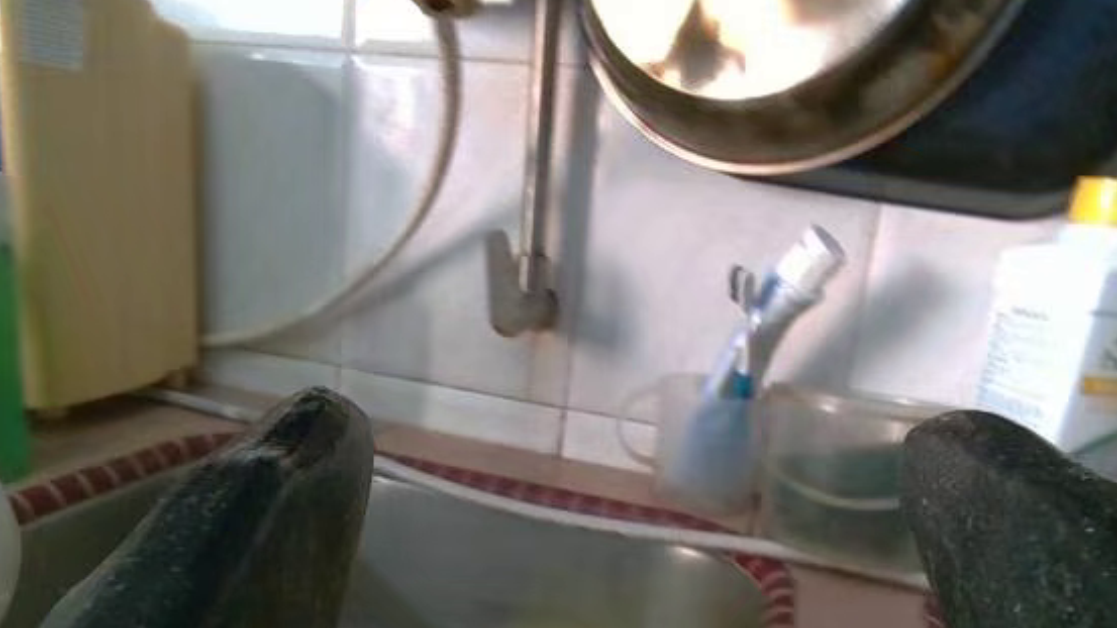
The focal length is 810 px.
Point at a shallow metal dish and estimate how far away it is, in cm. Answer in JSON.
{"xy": [762, 47], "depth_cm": 44.4}
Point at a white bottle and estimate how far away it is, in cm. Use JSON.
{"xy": [1099, 305], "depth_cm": 40.0}
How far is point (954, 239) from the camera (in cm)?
50.5
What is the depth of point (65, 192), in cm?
50.7
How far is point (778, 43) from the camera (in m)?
0.439
